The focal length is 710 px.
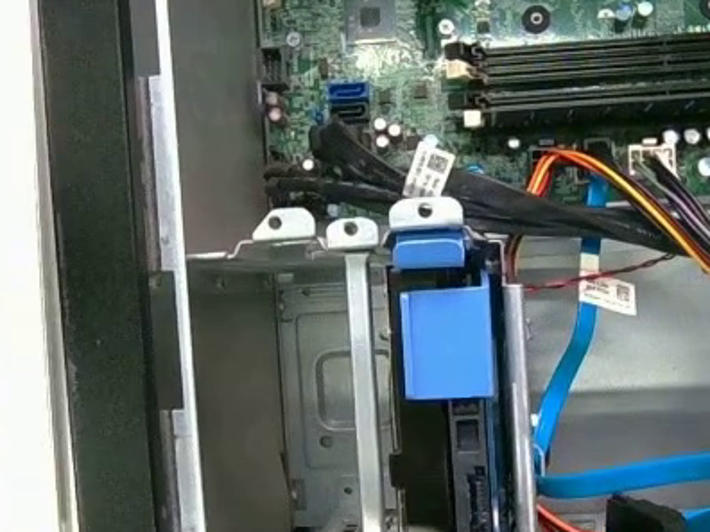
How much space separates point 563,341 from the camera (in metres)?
0.318

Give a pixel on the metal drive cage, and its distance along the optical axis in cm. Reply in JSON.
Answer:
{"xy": [291, 405], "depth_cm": 33.4}

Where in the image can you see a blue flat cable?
(675, 468)

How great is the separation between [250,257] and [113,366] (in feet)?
0.147

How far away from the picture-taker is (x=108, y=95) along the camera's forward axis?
166mm

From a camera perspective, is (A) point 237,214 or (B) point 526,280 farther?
(B) point 526,280

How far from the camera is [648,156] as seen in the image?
0.272 metres

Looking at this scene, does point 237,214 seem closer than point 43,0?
No

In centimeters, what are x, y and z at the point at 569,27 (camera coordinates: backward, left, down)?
(-30.3, -9.3, -10.3)

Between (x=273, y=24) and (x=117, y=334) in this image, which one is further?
(x=273, y=24)

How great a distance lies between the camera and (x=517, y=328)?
177 mm

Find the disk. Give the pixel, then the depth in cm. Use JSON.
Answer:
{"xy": [447, 337], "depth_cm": 16.9}

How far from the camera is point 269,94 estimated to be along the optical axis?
316 mm

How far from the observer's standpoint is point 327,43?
32.1 centimetres

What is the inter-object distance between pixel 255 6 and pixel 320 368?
0.535ft

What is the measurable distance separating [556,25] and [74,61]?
210mm

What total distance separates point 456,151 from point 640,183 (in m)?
0.081

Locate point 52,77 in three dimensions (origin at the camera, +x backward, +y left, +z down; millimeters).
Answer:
(-168, 67, -42)

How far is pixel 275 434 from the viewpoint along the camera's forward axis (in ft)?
1.022

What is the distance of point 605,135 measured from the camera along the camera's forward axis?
0.292m
